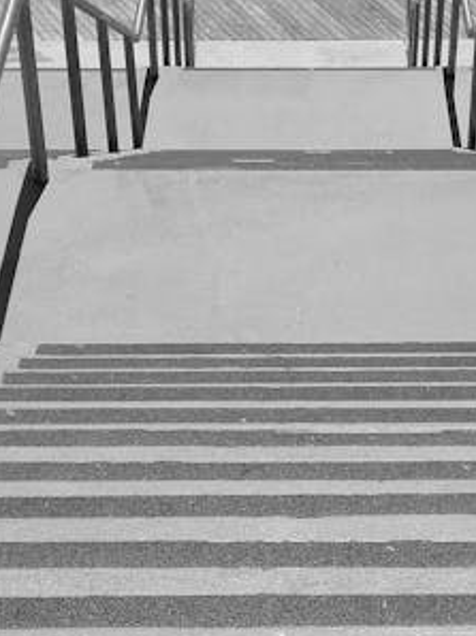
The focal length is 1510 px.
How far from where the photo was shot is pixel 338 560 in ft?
8.65

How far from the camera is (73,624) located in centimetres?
248

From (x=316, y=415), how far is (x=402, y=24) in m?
8.58

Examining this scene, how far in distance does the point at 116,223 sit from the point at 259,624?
9.60ft

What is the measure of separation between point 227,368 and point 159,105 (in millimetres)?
4297

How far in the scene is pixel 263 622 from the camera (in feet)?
8.08

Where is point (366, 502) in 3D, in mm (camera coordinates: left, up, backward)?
(-238, -342, -2822)

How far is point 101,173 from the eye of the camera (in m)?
5.68

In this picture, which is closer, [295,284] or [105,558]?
[105,558]

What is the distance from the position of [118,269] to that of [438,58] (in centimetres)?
519

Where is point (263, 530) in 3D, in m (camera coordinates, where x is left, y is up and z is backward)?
(-0.05, -0.38, -2.74)

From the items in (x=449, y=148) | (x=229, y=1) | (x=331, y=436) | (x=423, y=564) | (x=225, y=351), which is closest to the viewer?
(x=423, y=564)

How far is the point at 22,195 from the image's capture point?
17.6 feet

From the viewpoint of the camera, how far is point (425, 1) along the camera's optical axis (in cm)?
1054

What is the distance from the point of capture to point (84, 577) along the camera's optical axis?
2.61 m

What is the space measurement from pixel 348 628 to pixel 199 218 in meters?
3.01

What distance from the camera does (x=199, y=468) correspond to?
3.05 m

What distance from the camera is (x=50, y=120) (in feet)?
25.8

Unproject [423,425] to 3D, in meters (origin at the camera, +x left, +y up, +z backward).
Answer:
(-0.40, -0.23, -3.27)

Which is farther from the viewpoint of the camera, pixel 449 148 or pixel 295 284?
pixel 449 148

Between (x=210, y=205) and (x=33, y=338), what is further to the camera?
(x=210, y=205)

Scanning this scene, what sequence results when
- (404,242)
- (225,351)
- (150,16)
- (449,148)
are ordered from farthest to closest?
1. (150,16)
2. (449,148)
3. (404,242)
4. (225,351)

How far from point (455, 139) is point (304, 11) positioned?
14.1 ft
